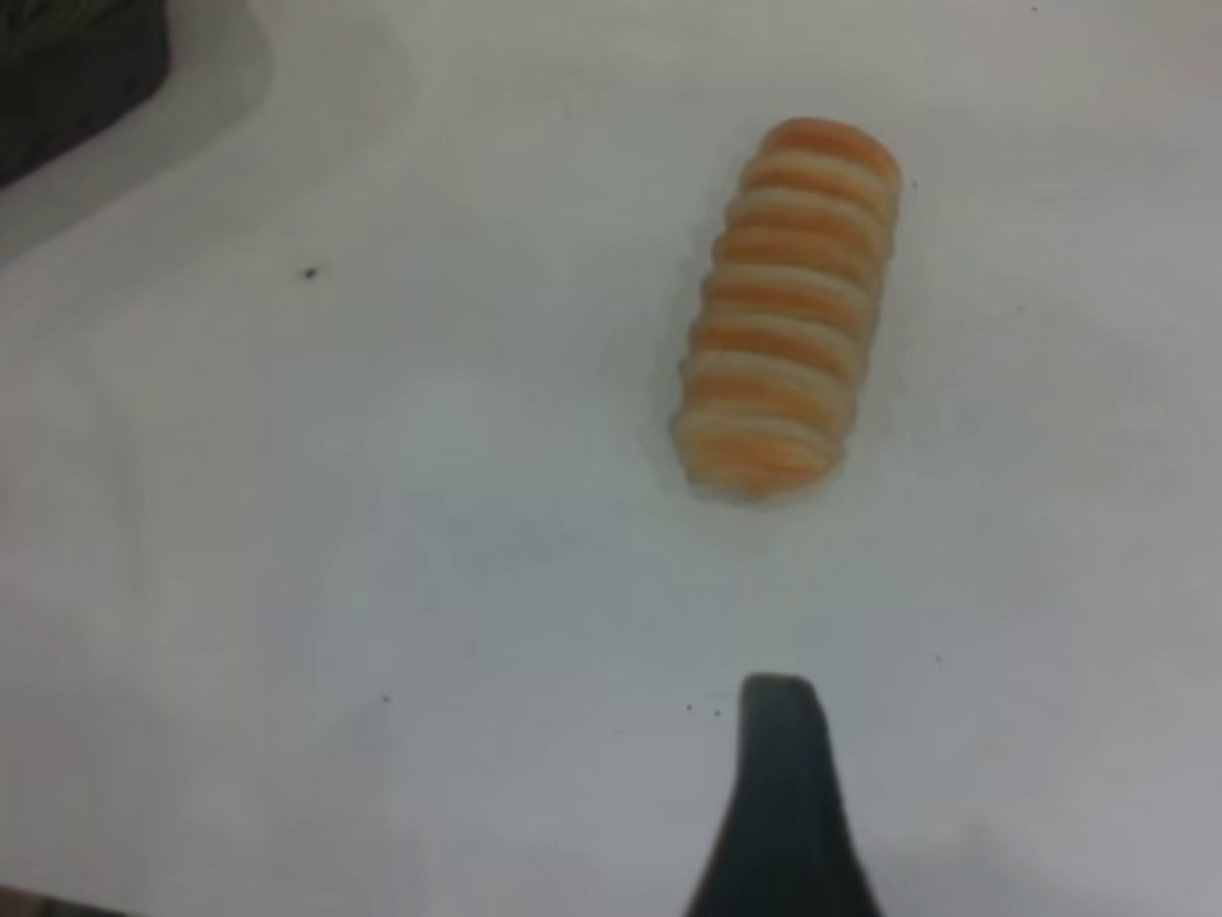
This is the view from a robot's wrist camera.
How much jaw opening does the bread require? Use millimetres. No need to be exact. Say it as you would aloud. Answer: sixty-three millimetres
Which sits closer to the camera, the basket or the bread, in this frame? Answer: the bread
